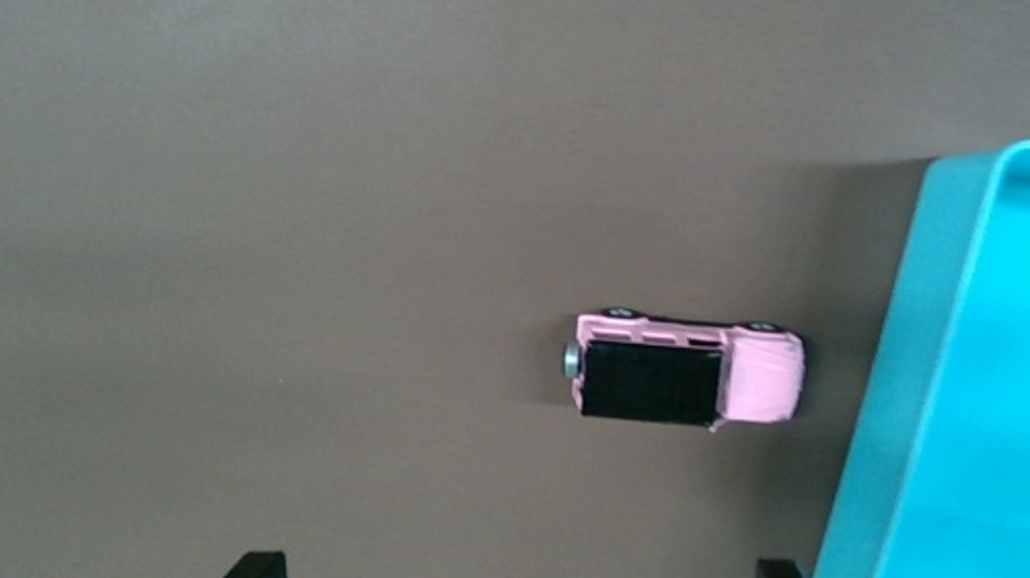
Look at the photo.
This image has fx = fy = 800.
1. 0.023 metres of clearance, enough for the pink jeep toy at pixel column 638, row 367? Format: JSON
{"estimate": false}
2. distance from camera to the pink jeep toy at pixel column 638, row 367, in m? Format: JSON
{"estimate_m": 0.390}
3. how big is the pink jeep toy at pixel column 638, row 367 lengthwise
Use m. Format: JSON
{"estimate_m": 0.120}
